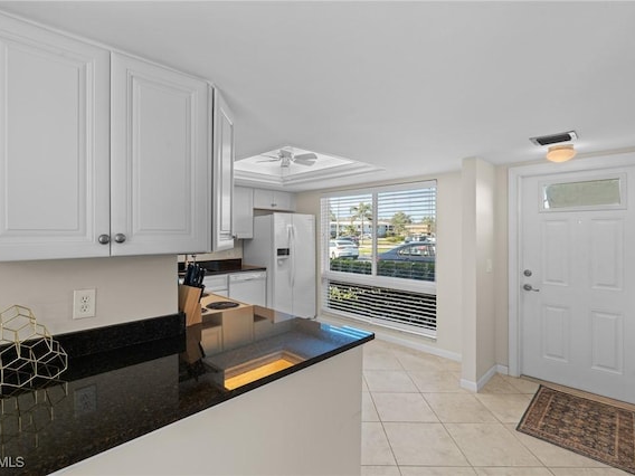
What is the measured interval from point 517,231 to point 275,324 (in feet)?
9.04

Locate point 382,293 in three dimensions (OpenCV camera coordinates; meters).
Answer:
(0.88, 0.75, 4.44)

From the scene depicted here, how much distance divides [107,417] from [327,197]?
435 cm

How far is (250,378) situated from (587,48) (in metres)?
1.79

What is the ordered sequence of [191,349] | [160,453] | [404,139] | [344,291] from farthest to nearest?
[344,291]
[404,139]
[191,349]
[160,453]

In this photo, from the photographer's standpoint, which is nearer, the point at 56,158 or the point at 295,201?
the point at 56,158

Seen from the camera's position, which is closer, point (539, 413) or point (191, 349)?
point (191, 349)

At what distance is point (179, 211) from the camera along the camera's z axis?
1.38m

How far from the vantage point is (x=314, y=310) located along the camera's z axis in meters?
5.15

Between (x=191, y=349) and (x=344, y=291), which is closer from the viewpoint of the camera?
(x=191, y=349)

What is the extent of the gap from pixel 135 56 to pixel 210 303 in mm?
1733

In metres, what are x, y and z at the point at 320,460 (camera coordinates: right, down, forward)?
(0.01, 1.02, 1.49)

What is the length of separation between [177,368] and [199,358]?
118 mm

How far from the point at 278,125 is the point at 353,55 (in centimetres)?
89

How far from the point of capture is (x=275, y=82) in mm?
1519

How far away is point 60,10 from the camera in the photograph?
1014mm

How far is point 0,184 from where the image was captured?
0.98 m

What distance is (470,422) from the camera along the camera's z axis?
256 cm

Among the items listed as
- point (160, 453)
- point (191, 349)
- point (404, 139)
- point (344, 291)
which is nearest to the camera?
point (160, 453)

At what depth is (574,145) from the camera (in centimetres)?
269

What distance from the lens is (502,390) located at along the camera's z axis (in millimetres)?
3077

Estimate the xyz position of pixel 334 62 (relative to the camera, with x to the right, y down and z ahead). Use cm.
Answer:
(7, -73, 135)

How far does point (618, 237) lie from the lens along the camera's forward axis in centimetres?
288
